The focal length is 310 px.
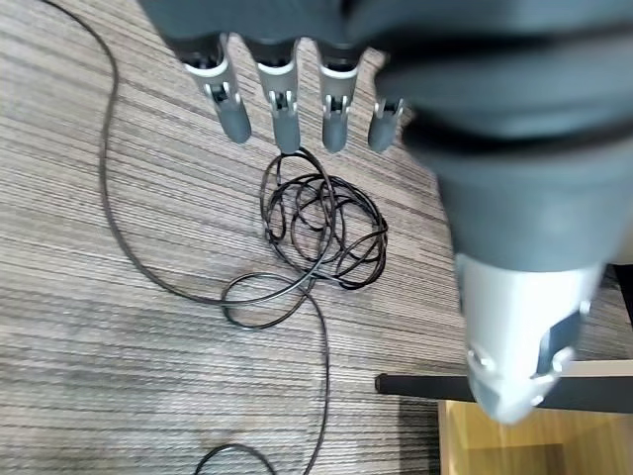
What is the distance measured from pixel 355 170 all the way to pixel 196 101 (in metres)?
0.28

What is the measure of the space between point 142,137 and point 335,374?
0.40 meters

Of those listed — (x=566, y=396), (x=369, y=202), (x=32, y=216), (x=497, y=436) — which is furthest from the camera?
(x=369, y=202)

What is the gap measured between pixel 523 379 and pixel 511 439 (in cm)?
39.9

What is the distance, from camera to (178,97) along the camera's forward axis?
437mm

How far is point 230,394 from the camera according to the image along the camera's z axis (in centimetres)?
34.3

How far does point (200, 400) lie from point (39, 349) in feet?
0.50

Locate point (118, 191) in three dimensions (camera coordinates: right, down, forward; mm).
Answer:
(-236, -74, 360)

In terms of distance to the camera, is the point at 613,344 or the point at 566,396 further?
the point at 613,344

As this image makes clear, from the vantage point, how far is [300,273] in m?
0.43

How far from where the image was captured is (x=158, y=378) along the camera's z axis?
1.041 feet

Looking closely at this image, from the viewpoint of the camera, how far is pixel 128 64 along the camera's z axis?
0.42m

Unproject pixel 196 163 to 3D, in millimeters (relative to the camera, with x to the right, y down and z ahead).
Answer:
(-169, -124, 417)

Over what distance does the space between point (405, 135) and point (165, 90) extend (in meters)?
0.47

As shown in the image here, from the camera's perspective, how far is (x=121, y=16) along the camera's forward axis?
0.44 metres

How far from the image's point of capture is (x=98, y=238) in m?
0.34

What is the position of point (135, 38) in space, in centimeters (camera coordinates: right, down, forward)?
(-26.3, -30.8, 43.6)

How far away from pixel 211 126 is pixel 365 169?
27.3 cm

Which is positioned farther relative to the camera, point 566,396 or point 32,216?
point 32,216

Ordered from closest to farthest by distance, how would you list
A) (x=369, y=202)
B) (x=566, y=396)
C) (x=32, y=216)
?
(x=566, y=396), (x=32, y=216), (x=369, y=202)

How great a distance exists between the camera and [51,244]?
314 mm

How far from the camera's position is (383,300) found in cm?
49.0

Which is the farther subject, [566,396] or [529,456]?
[529,456]
